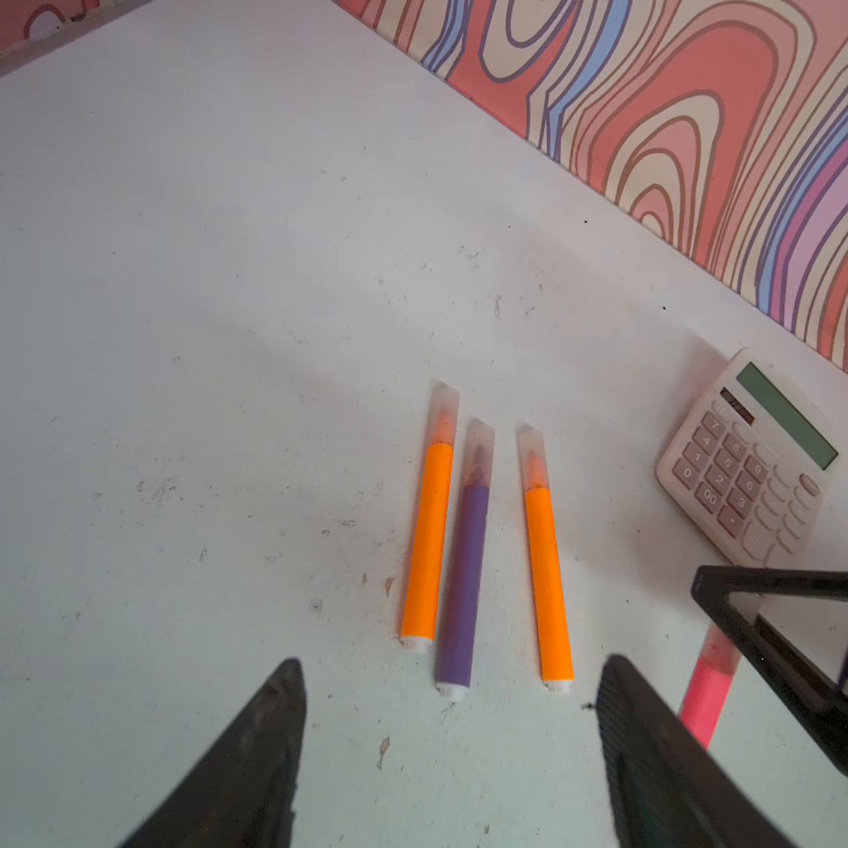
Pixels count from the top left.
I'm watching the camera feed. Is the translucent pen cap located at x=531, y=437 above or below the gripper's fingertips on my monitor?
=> above
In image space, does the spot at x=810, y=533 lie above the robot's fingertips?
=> yes
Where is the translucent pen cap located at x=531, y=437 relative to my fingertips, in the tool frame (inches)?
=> 2.1 in to the right / 2.3 in down / 7.9 in forward
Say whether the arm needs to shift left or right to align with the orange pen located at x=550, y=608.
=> right
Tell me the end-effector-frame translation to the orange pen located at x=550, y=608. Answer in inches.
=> 2.1 in to the right / 4.2 in down / 4.6 in forward
